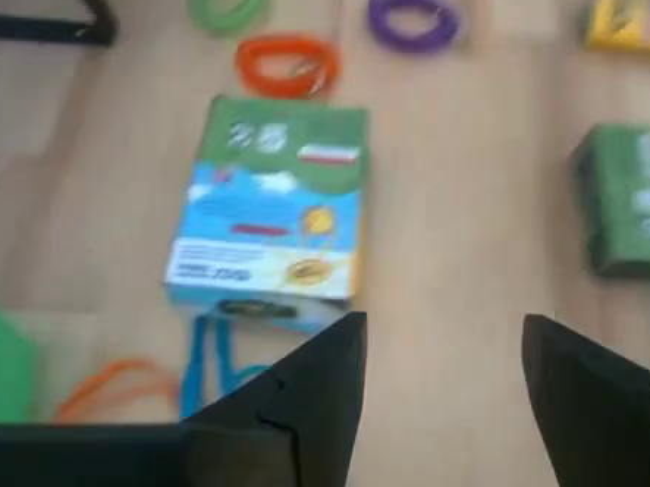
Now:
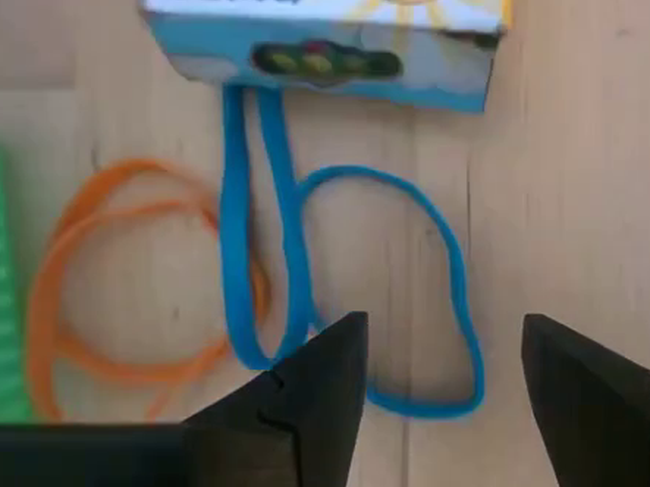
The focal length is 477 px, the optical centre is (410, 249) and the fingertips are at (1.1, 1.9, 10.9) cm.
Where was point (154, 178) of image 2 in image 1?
[140, 372]
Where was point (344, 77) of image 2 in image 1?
[266, 317]
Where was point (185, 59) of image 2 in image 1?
[180, 305]
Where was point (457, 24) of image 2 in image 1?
[327, 295]
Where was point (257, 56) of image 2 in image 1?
[222, 305]
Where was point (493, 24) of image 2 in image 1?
[344, 296]
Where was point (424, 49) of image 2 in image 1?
[310, 306]
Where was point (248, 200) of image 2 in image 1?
[201, 383]
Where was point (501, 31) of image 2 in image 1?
[348, 300]
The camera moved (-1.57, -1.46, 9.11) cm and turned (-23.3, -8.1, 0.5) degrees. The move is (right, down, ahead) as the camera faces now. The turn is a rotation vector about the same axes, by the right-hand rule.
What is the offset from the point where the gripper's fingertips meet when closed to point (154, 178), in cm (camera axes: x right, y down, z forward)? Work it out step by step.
Match in image 1: (140, 372)
Lens distortion: small
With the camera's turn undone = (140, 372) rotated by (23.3, 8.1, -0.5) degrees = (228, 175)
Shift in x = 228 - 154 = 74 px
Pixels from centre = 228 - 410 = -182 px
Depth = (focal length · move right - pixels from centre · move ahead) / shift = (477 · (-1.57) - (-182) · 9.11) / 74 = (-748.89 - (-1658.02)) / 74 = 909.13 / 74 = 12.3 cm
Right of the camera = (x - centre x) · depth / focal length = (154 - 410) · 12.3 / 477 = -6.6 cm
Down from the camera = (y - centre y) · depth / focal length = (178 - 249) · 12.3 / 477 = -1.8 cm
From the fingertips = (right, down, depth) - fingertips = (-6.6, -1.8, 12.3) - (1.1, 1.9, 10.9) = (-7.7, -3.7, 1.4) cm
Between the fingers? no
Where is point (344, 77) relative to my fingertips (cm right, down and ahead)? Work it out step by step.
Match in image 1: (266, 317)
Lens distortion: small
With the camera's turn undone = (266, 317) rotated by (23.3, 8.1, -0.5) degrees = (335, 121)
Shift in y = 121 - 77 = 44 px
Pixels from centre = 121 - 249 = -128 px
Depth = (focal length · move down - pixels from centre · move ahead) / shift = (477 · (-1.46) - (-128) · 9.11) / 44 = (-696.42 - (-1166.08)) / 44 = 469.66 / 44 = 10.7 cm
Right of the camera = (x - centre x) · depth / focal length = (344 - 410) · 10.7 / 477 = -1.5 cm
Down from the camera = (y - centre y) · depth / focal length = (77 - 249) · 10.7 / 477 = -3.9 cm
From the fingertips = (right, down, depth) - fingertips = (-1.5, -3.9, 10.7) - (1.1, 1.9, 10.9) = (-2.6, -5.8, -0.2) cm
Between the fingers? no
